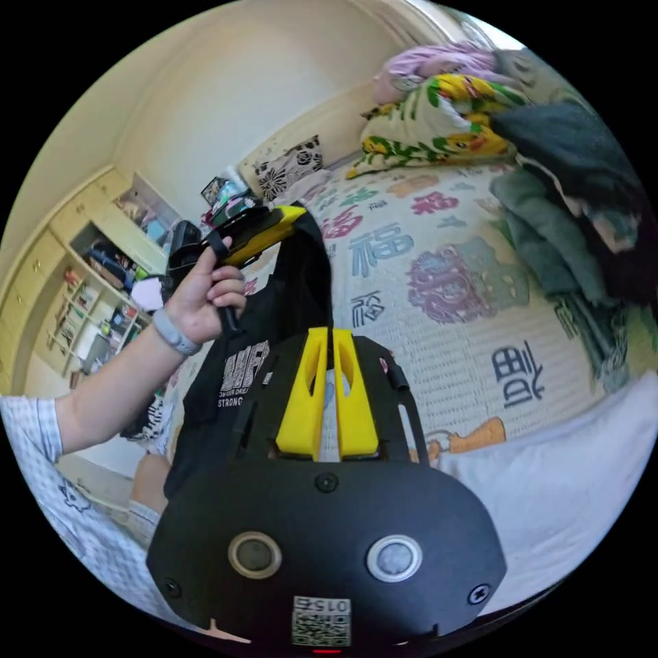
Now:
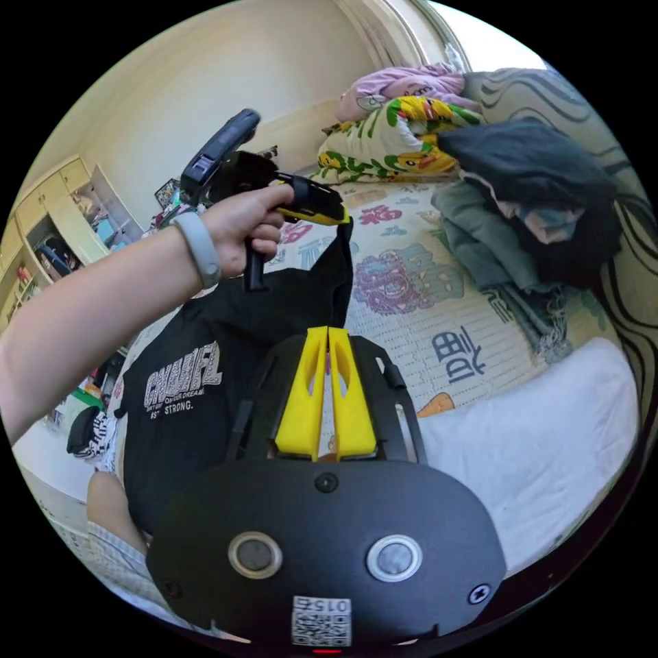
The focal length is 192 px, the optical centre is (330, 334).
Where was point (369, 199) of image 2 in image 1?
[421, 185]
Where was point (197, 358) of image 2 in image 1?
[250, 356]
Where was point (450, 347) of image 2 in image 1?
[511, 366]
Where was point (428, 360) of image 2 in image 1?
[486, 380]
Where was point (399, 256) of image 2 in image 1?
[458, 252]
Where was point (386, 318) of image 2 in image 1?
[444, 327]
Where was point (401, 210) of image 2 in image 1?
[458, 198]
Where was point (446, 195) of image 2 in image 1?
[506, 182]
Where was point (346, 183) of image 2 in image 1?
[394, 168]
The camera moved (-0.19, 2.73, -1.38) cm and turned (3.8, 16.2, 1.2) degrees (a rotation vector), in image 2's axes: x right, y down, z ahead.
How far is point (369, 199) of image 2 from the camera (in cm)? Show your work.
Same point in image 1: (421, 185)
Lens distortion: too large to triangulate
Estimated depth ≈ 56.5 cm
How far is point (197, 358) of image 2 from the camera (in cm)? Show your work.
Same point in image 1: (250, 356)
Lens distortion: too large to triangulate
Estimated depth ≈ 36.9 cm
